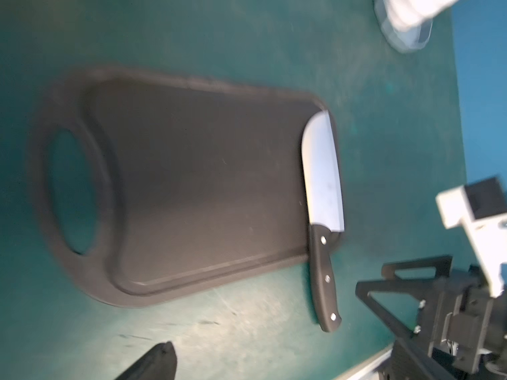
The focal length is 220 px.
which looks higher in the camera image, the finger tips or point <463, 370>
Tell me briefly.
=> In the camera image, the finger tips appear higher than point <463, 370>.
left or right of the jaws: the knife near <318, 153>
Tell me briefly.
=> The lateral correction needed for the knife near <318, 153> is to the right.
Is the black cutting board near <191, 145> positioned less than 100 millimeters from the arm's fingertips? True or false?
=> False.
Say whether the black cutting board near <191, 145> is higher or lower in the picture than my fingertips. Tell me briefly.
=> The black cutting board near <191, 145> is higher in the picture.
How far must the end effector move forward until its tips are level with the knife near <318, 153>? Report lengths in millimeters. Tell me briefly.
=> Along the tool axis, the knife near <318, 153> sits beyond the tool tip by 233 millimeters.
